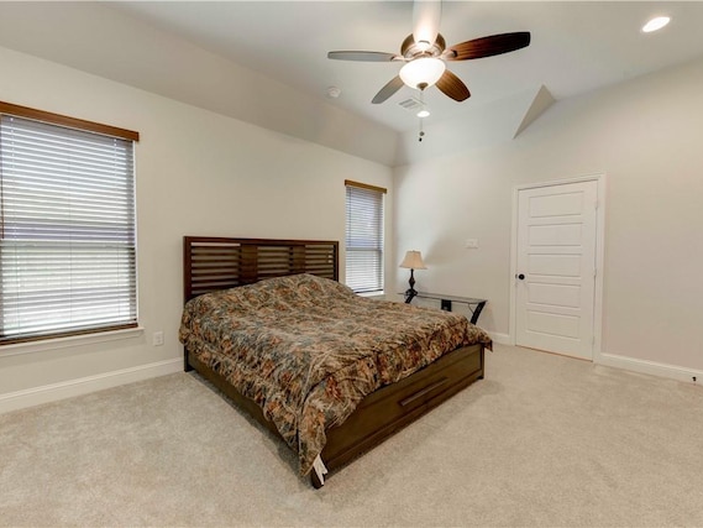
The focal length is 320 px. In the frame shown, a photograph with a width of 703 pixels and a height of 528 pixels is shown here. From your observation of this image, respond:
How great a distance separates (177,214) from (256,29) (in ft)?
5.67

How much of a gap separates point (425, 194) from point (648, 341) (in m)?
3.05

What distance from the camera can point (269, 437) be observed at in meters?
2.05

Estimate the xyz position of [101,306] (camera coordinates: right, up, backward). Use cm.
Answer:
(-211, -36, -273)

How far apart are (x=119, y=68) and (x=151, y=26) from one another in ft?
1.47

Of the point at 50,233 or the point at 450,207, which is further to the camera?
the point at 450,207

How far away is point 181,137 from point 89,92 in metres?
0.70

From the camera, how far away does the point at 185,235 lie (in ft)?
10.2

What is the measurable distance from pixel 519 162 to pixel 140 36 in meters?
3.96

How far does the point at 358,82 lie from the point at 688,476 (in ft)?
12.2

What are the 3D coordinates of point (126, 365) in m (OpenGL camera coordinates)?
(-1.96, -0.89, -2.82)

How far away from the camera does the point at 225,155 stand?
3369mm

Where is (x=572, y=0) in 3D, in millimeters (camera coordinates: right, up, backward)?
(1492, 1775, -2161)

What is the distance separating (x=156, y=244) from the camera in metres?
2.95

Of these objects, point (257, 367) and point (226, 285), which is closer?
point (257, 367)

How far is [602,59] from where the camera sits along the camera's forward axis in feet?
9.28

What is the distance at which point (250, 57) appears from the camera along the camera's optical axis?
9.32 feet

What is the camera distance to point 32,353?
7.93 ft

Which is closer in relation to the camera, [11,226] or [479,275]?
[11,226]

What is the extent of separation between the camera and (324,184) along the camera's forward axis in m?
4.30

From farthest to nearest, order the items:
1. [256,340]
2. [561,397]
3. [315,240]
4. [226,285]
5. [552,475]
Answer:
[315,240] → [226,285] → [561,397] → [256,340] → [552,475]

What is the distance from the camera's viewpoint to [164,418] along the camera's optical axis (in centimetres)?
224

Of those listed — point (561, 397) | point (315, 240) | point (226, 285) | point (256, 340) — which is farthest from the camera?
point (315, 240)
